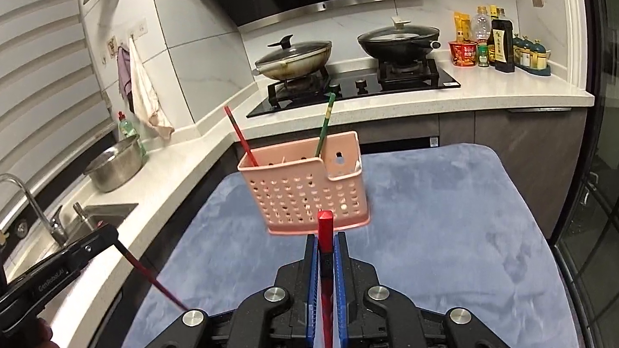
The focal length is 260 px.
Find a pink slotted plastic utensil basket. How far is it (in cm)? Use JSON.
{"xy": [290, 184], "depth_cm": 39.6}
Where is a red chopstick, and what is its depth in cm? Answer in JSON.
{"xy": [252, 159], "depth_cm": 43.7}
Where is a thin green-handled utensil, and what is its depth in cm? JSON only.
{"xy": [323, 132], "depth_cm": 40.7}
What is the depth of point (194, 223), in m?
0.55
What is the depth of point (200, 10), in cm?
86.8
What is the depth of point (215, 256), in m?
0.45
